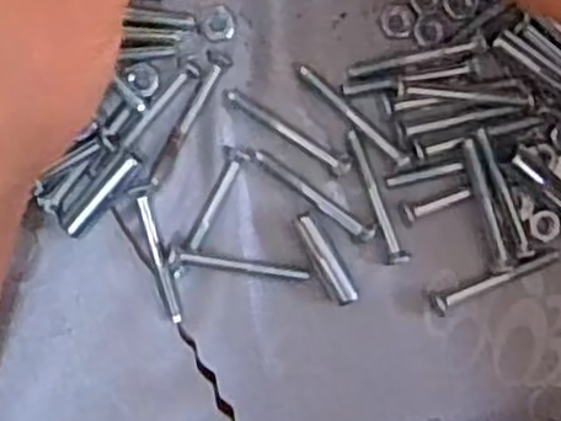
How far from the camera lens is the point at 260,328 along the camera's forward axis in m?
0.356

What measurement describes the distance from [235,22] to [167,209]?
79 millimetres

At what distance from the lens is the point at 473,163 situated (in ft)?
1.153

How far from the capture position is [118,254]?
0.351 metres

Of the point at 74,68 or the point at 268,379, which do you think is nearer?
the point at 74,68

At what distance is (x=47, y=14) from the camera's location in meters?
0.243

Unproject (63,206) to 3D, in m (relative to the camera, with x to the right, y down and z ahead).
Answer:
(-0.084, -0.002, 0.344)

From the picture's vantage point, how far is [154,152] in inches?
13.70

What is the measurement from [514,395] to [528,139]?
0.106 metres

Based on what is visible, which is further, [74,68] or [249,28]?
[249,28]

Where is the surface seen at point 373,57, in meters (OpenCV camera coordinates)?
(0.037, -0.061, 0.357)

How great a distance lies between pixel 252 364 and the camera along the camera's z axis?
0.357 metres

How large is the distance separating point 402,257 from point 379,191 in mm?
28

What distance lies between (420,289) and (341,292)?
1.36 inches

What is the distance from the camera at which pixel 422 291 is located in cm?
36.3

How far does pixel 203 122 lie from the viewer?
35.1cm

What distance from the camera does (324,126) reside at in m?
0.357

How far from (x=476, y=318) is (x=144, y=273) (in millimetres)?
136

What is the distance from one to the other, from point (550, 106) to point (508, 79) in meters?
0.020

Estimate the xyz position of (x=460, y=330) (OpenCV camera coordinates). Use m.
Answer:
(0.074, 0.049, 0.367)
